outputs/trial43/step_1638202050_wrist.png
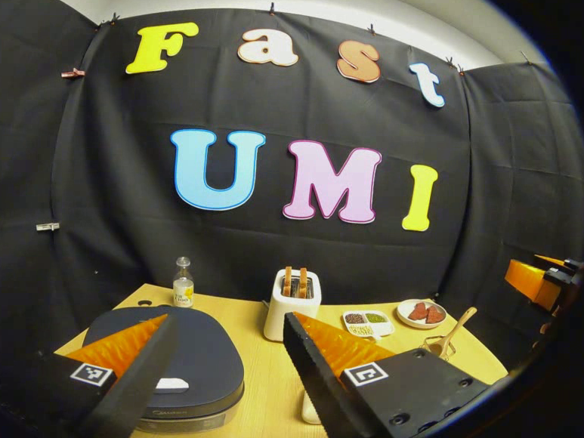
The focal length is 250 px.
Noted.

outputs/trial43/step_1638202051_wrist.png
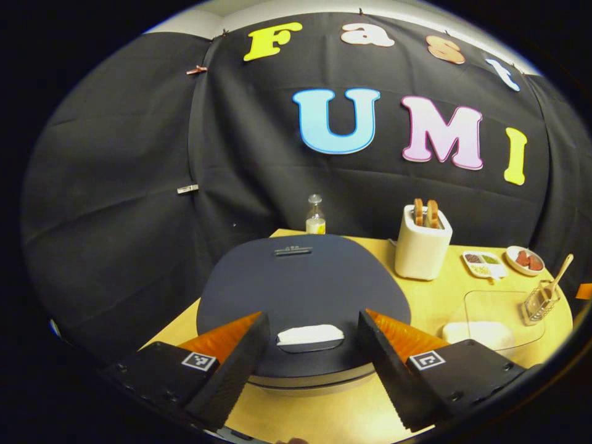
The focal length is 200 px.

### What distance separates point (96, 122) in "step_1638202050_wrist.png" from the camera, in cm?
62.0 cm or so.

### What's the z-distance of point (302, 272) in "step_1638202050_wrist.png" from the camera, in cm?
The depth is 62.5 cm.

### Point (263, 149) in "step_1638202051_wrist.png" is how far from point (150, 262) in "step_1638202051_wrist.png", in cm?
Roughly 69.9 cm.

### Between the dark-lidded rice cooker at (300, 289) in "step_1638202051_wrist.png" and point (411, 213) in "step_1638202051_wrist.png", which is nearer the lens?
The dark-lidded rice cooker at (300, 289) in "step_1638202051_wrist.png" is closer.

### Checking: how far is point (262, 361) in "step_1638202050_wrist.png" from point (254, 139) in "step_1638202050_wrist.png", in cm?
Roughly 76.1 cm in a straight line.

